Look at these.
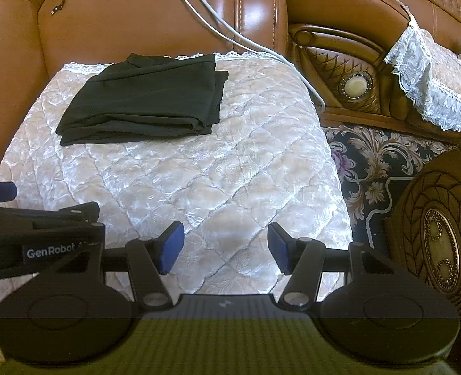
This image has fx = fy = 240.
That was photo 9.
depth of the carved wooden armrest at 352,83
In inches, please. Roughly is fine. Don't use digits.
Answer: twenty-five inches
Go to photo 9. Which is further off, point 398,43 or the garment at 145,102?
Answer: point 398,43
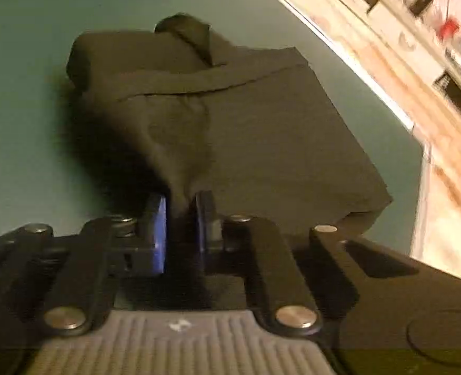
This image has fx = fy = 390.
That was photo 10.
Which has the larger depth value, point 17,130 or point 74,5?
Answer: point 74,5
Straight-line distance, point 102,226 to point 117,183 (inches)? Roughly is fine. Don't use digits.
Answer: four inches
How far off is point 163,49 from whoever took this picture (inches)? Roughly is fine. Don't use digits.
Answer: seven inches
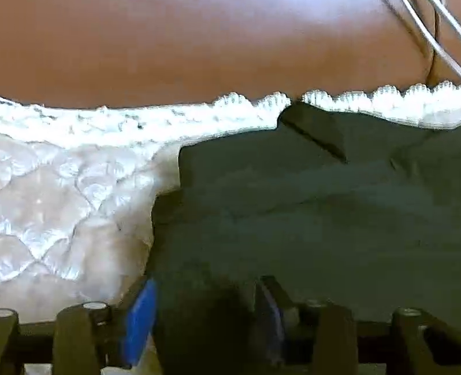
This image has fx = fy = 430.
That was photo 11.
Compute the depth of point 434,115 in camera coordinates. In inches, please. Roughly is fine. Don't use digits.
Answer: eleven inches
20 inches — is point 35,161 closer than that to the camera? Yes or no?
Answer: yes
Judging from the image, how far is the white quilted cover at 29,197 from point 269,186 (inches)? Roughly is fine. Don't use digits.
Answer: five inches
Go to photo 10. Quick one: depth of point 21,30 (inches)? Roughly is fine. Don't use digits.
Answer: eight inches
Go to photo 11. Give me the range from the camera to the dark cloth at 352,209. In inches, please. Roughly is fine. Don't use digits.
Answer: eight inches
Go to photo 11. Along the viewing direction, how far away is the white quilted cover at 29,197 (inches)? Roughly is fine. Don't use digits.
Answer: eight inches
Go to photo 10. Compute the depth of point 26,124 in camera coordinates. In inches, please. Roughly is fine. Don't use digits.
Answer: seven inches
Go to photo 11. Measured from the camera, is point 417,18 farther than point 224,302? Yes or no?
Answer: yes
